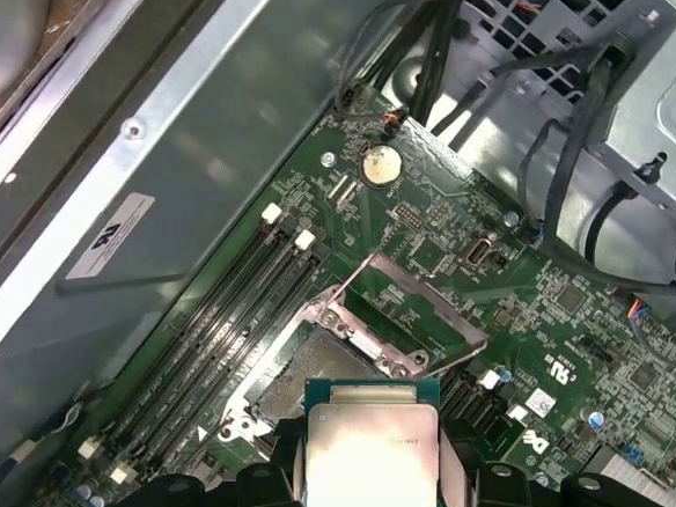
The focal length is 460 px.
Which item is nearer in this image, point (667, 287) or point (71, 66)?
point (667, 287)

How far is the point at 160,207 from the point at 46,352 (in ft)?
0.203

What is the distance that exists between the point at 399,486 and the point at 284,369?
0.110 meters

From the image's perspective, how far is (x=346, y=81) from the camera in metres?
0.239

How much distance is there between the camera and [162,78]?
3.68 inches

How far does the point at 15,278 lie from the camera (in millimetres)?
94

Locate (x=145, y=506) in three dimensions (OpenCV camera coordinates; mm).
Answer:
(-41, 54, 96)

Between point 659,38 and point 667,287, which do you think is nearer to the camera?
point 659,38

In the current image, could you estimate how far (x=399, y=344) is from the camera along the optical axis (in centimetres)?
24.4

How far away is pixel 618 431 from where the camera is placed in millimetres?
244

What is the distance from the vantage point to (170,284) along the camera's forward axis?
0.219 m

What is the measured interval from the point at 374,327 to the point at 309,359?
0.125 ft

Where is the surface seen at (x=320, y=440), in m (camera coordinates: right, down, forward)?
(-0.006, 0.059, 0.142)

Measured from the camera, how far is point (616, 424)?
24.4 cm

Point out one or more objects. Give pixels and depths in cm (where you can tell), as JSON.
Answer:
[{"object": "green board", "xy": [579, 324], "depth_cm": 24.4}, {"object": "cpu", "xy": [373, 447], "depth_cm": 14.3}, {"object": "socket", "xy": [296, 377]}]

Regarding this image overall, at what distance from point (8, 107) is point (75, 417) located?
17.9 cm

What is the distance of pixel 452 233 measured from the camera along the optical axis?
24.4 cm

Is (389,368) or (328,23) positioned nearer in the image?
(328,23)
